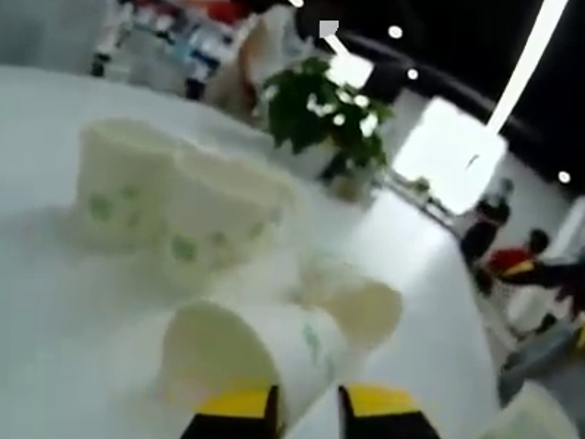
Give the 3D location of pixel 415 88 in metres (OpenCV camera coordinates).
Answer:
(2.205, -2.425, 5.037)

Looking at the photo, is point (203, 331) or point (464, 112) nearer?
point (203, 331)

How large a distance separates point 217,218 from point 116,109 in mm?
562

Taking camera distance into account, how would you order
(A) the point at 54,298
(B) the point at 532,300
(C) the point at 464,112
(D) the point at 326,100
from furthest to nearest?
1. (C) the point at 464,112
2. (B) the point at 532,300
3. (D) the point at 326,100
4. (A) the point at 54,298

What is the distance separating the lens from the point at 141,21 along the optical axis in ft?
11.54

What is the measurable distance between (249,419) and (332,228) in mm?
476

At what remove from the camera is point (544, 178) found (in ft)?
13.72

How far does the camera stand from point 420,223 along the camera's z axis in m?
1.34

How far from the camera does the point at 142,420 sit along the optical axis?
0.11 m

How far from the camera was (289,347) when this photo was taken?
4.33 inches

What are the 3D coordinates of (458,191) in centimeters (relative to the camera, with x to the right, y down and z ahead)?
(283.8, -53.6, 483.7)

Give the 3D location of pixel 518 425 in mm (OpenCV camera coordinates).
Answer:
(138, 119, 120)

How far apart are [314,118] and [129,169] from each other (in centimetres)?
61.2

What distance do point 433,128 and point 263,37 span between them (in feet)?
14.87

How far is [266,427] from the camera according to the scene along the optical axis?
0.08 m

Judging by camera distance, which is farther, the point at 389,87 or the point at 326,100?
the point at 389,87

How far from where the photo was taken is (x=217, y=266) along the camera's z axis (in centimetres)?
20.4

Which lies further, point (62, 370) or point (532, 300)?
point (532, 300)

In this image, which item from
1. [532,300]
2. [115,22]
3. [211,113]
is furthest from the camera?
[532,300]

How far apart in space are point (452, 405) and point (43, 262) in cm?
37.2

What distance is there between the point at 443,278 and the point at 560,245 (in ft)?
17.06

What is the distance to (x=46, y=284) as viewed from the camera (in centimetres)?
14.7

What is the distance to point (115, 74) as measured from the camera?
1939 millimetres
